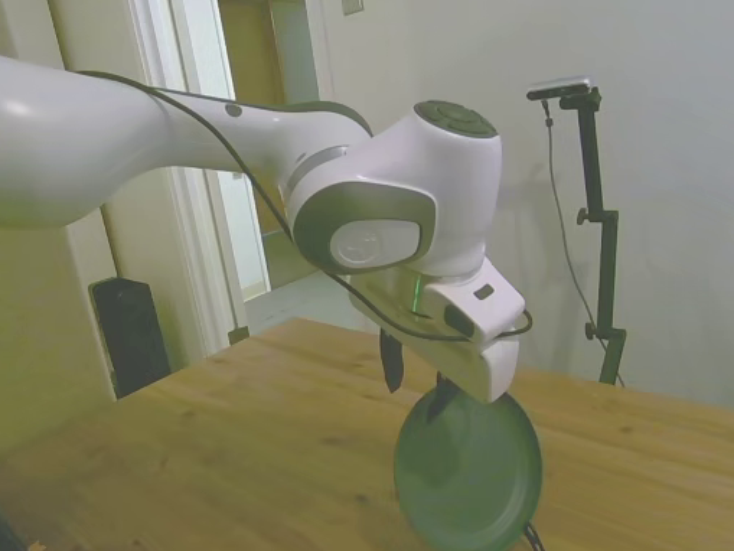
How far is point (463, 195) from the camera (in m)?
0.44
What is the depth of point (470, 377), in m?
0.53
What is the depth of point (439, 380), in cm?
58.0
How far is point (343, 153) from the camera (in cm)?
43.8
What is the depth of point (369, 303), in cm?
60.5
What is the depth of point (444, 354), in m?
0.55
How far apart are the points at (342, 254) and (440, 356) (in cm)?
17.9
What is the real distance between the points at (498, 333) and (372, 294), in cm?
15.6
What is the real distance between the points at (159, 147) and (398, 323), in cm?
28.2
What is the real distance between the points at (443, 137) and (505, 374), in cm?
22.7
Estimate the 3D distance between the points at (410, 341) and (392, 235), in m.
0.18
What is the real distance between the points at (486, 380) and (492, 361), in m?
0.03
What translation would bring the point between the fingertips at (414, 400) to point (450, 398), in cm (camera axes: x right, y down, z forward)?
3.5, -1.4, -4.7
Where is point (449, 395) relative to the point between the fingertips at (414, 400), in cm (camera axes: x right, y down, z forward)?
3.2, -2.0, -6.2
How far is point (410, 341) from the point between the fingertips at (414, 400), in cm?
10.6
